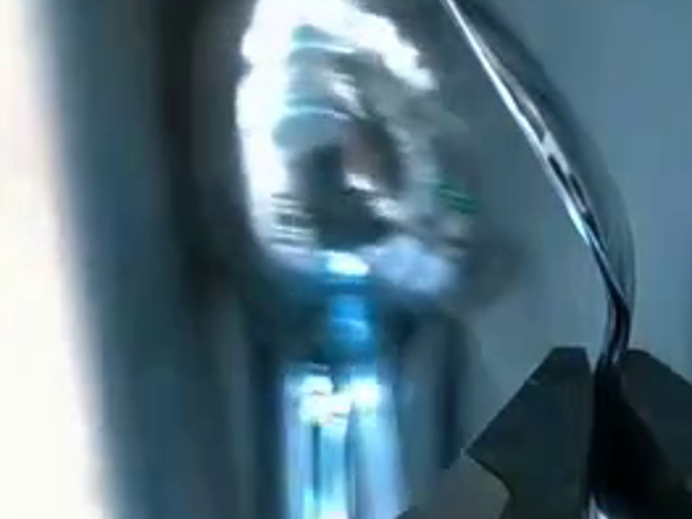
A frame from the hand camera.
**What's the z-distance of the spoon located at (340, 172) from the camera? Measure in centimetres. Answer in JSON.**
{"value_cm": 14.6}

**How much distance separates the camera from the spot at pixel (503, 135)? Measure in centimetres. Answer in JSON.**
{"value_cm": 15.7}

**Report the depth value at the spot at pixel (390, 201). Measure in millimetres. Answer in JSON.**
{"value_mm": 147}

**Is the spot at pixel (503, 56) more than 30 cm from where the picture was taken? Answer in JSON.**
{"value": false}

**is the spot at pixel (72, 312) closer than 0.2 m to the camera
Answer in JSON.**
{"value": true}

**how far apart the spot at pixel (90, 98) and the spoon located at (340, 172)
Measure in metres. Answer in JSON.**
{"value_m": 0.043}

